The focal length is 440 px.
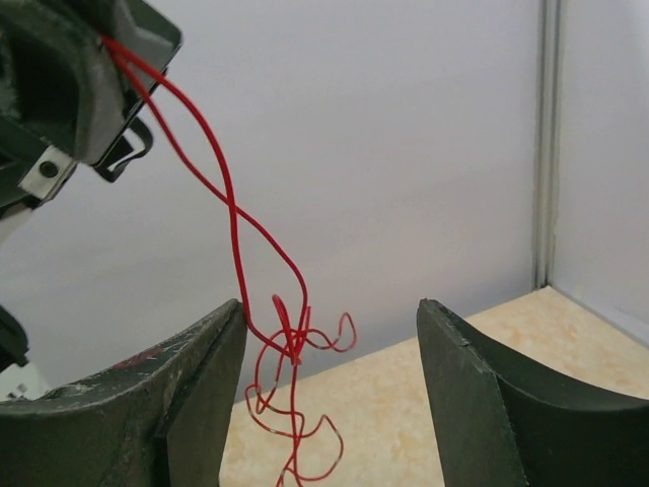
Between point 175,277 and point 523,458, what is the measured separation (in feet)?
2.27

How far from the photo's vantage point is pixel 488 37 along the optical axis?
70.2 centimetres

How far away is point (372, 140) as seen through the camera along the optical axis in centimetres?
71.2

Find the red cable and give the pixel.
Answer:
[235,223]

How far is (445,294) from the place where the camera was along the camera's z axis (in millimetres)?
872

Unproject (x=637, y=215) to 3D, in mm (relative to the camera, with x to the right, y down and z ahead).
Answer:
(505, -45, 678)

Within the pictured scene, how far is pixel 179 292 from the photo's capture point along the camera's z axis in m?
0.72

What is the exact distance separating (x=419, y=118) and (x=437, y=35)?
0.13m

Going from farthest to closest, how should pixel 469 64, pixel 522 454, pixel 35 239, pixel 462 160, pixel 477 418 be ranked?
pixel 462 160 → pixel 469 64 → pixel 35 239 → pixel 477 418 → pixel 522 454

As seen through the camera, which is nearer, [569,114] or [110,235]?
[110,235]

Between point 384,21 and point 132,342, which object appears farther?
point 132,342

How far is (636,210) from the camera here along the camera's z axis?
676 millimetres

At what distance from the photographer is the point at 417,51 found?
678 mm

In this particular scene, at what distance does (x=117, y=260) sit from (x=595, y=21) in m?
0.81

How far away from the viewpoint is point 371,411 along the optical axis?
69.2 cm

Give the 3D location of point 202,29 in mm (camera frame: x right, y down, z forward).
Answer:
(-161, -283, 588)

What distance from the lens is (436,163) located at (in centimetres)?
76.0

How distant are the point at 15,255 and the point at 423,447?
633mm
